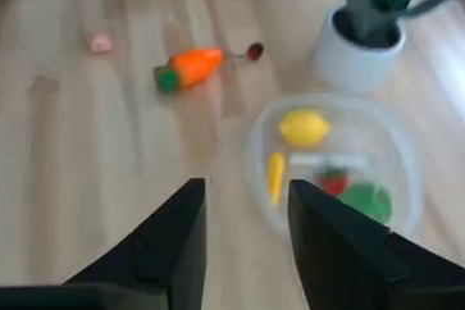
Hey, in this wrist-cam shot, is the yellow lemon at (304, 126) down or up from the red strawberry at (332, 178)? Up
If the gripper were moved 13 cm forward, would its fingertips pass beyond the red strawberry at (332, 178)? No
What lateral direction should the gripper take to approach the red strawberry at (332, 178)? Right
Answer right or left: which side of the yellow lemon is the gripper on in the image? Left
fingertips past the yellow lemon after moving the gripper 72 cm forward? Yes
